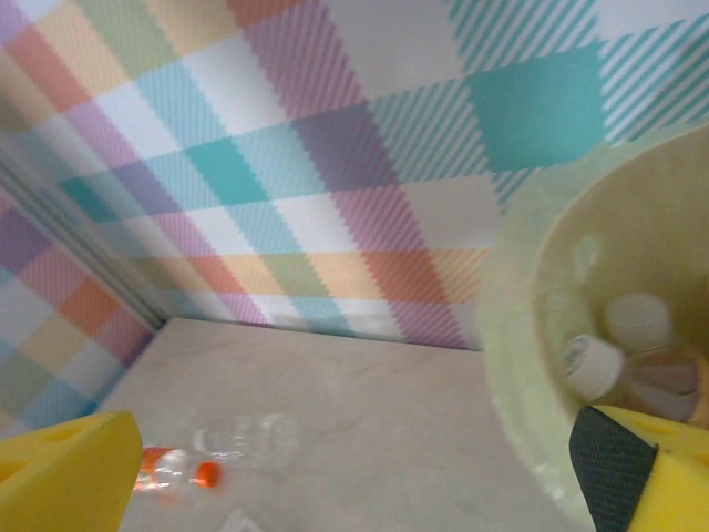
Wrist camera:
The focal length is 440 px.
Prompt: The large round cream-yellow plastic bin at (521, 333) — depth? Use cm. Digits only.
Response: 20.0

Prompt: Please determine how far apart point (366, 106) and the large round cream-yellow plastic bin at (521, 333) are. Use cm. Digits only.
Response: 25.2

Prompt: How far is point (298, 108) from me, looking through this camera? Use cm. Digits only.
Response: 40.5

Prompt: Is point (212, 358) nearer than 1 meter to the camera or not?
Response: Yes.

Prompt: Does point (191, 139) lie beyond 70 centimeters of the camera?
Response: No.

